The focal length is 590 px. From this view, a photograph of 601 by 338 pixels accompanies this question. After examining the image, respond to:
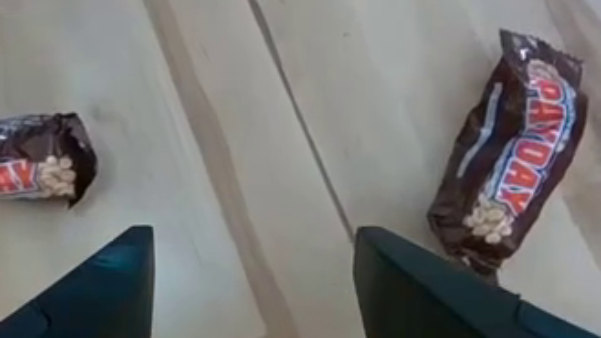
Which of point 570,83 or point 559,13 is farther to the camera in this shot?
point 559,13

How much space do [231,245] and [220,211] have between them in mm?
15

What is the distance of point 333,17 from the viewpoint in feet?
0.863

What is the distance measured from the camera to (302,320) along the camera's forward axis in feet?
0.765

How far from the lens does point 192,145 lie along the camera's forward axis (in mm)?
243

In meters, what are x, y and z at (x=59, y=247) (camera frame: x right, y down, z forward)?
(-0.097, 0.032, 0.228)

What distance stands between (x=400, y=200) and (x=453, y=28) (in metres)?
0.080

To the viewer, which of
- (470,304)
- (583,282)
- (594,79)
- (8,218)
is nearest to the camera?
(470,304)

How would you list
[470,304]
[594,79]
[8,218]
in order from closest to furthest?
[470,304]
[8,218]
[594,79]

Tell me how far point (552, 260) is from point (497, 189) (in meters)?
0.046

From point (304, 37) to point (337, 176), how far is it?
0.205ft

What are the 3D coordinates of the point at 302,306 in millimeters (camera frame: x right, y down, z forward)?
(0, 53, 234)

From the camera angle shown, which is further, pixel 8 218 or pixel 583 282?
pixel 583 282

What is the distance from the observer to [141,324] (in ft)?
0.293

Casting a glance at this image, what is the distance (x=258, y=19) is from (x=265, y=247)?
9.9cm

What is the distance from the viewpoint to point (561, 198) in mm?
256

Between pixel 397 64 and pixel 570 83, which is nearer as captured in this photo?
pixel 570 83

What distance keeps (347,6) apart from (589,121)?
0.111 metres

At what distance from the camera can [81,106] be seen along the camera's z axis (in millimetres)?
242

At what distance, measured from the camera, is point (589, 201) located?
25.7 cm

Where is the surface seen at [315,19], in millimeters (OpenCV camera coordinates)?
(6, -66, 262)

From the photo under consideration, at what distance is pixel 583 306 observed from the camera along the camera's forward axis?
0.810 ft

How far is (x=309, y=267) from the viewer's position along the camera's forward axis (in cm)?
23.8
